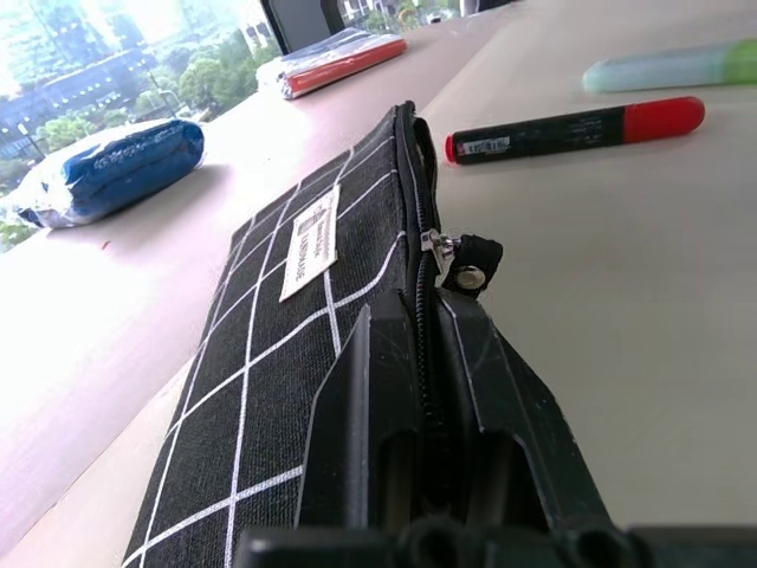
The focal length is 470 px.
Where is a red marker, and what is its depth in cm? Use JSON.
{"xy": [671, 117], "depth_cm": 20.3}
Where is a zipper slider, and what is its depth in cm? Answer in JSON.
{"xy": [434, 243], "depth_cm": 11.7}
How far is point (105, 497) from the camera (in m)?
0.158
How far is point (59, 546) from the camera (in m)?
0.146
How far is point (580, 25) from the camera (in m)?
0.399
